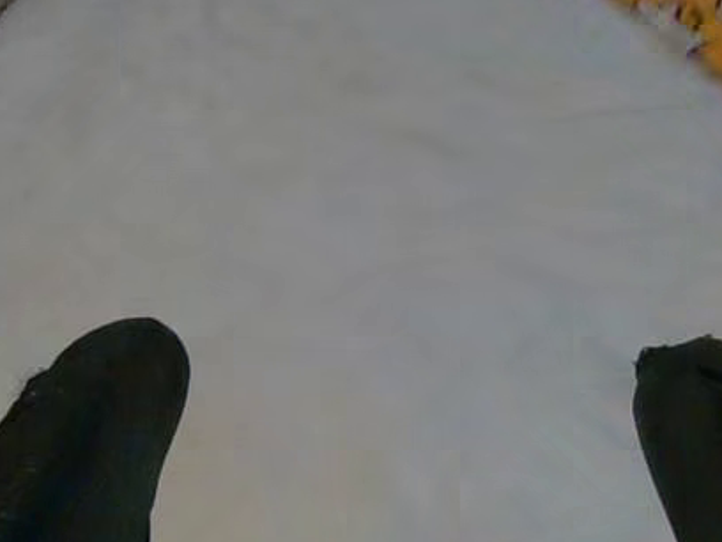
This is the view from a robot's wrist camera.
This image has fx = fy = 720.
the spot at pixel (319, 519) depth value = 31 centimetres
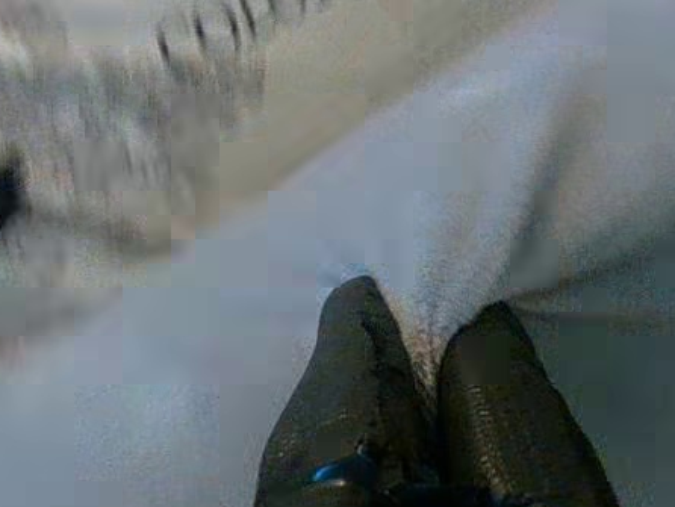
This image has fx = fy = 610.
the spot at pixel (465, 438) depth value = 6 centimetres
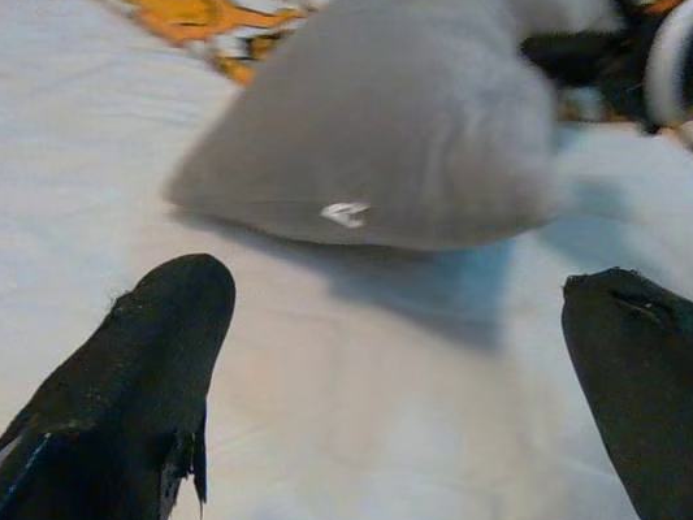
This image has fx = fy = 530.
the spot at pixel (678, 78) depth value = 28 centimetres
